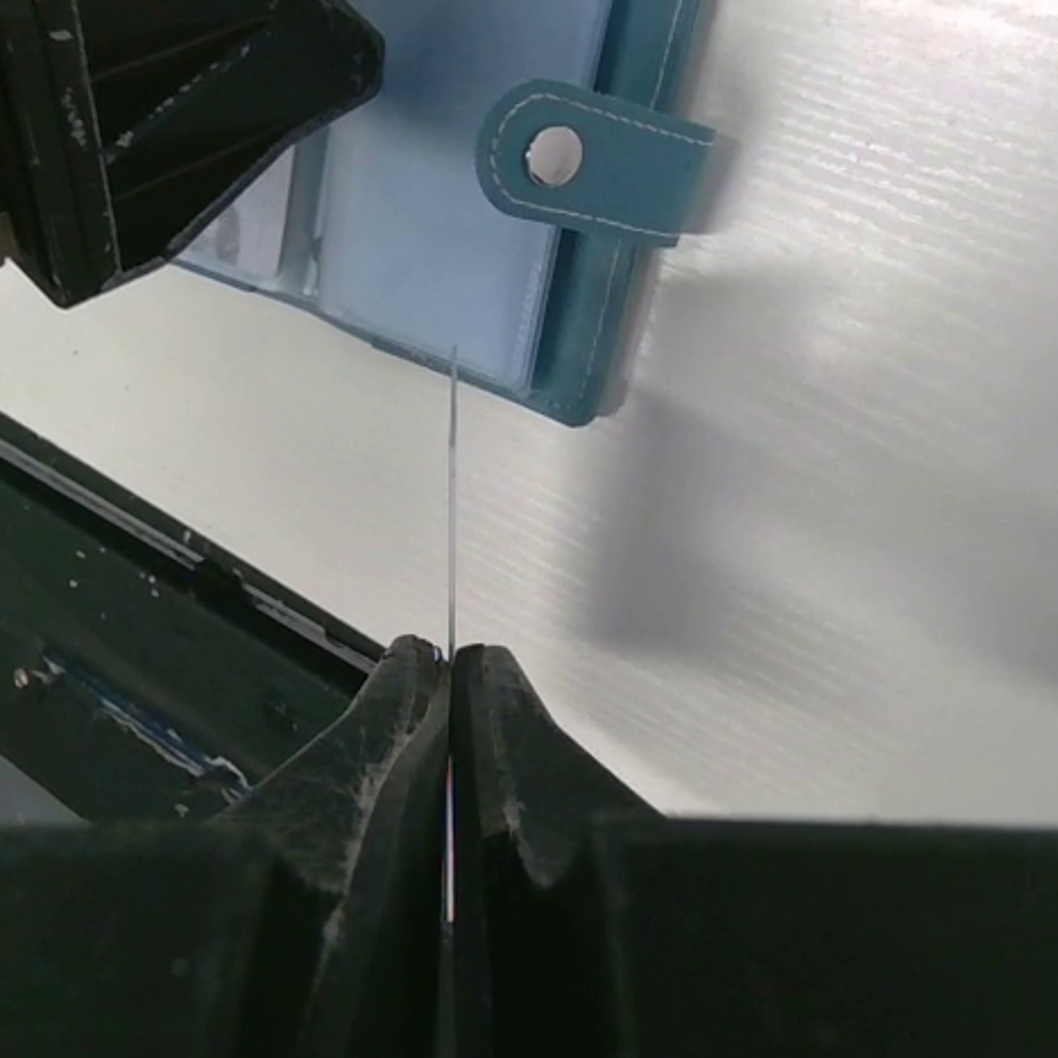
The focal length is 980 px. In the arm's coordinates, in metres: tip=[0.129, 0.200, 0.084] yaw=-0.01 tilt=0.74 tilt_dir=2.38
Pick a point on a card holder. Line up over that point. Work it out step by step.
Card holder: pixel (465, 254)
Going straight down, the gripper lands at: (659, 510)
Gap right in the image ≈ -0.043 m
Gap up in the image ≈ 0.051 m
Image right, in the arm's axes = (cos(yaw), sin(yaw)) = (cos(-0.01), sin(-0.01)) = (1.000, -0.010)
Image up, in the arm's axes = (-sin(yaw), cos(yaw)) = (0.010, 1.000)
Move = gap right × image right + gap up × image up = -0.043 × (1.000, -0.010) + 0.051 × (0.010, 1.000) = (-0.042, 0.051) m
New position = tip + move = (0.129, 0.200) + (-0.042, 0.051) = (0.087, 0.251) m
Length of the move = √((-0.042)² + 0.051²) = 0.066 m
Lined up to begin with (within 0.02 m)? 0.066 ≥ 0.02, so no
